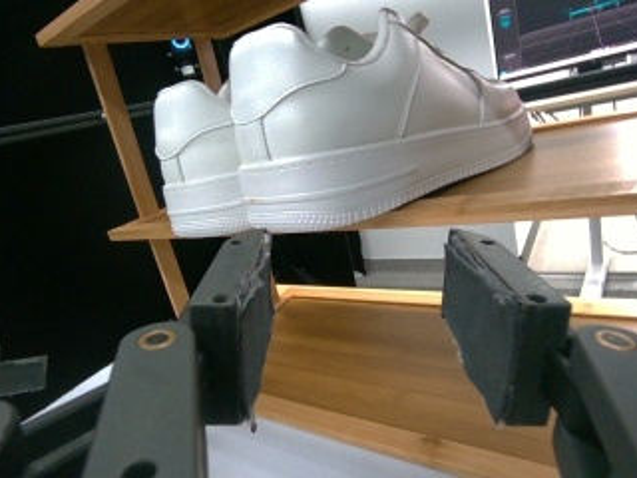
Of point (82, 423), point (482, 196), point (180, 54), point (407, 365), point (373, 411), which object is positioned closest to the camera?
point (82, 423)

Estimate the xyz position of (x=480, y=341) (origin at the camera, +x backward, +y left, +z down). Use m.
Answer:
(-0.083, -0.031, 0.020)

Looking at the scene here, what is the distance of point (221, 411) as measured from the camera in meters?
0.076

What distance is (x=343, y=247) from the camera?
218.0 centimetres

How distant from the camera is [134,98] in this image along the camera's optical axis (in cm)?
138.5

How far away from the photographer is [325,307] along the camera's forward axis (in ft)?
1.851

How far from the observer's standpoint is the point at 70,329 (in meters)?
1.208

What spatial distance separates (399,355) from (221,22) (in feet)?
1.335

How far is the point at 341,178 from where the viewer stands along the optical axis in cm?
22.9

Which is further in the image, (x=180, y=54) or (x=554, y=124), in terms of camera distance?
(x=180, y=54)

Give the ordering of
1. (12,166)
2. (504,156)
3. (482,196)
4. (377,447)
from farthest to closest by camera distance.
(12,166)
(377,447)
(504,156)
(482,196)

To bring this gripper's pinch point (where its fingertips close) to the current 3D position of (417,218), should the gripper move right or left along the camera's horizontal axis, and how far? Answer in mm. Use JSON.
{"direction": "right", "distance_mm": 47}

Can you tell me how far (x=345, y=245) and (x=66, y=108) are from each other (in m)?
1.360

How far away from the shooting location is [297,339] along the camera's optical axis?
0.507 m

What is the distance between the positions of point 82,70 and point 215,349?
1.408 metres

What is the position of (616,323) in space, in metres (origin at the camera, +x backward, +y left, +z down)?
(-0.388, -0.270, 0.077)

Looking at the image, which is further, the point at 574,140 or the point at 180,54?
the point at 180,54

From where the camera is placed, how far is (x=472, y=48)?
1605 millimetres

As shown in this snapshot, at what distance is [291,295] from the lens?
2.046 feet

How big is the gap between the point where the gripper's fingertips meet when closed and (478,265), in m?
0.034

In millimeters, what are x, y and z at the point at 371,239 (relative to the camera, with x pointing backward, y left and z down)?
(-2215, -270, 5)

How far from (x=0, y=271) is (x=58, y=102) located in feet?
1.546

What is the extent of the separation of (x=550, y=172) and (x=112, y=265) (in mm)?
1302

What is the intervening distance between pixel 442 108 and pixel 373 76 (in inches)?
1.86

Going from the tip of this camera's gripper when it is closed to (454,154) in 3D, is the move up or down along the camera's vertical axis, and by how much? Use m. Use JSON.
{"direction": "up", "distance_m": 0.057}

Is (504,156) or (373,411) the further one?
(373,411)

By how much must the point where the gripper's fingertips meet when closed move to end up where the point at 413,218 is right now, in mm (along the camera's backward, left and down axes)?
(-136, -45, -18)
